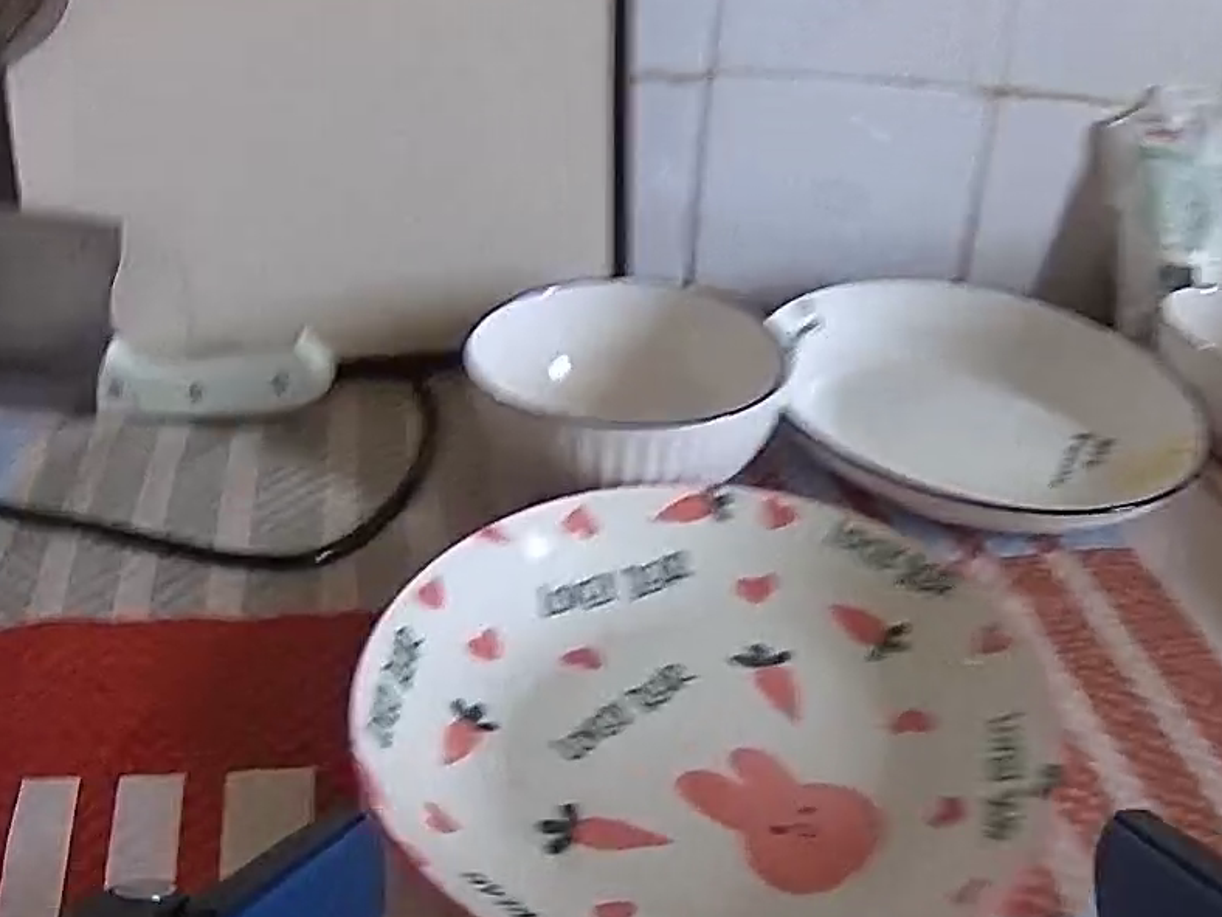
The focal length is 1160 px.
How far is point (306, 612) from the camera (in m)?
0.376
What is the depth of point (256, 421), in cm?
46.2
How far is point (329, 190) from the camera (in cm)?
45.3
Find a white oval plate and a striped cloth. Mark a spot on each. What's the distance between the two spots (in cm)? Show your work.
White oval plate: pixel (712, 745), depth ≈ 33.7 cm
Striped cloth: pixel (22, 723), depth ≈ 31.5 cm
Offset in the image plane ≈ 21.9 cm
Depth offset = 33.7 - 31.5 = 2.2 cm
Total distance = √(offset in the image plane² + depth offset²) = √(21.9² + 2.2²) = 22.0 cm
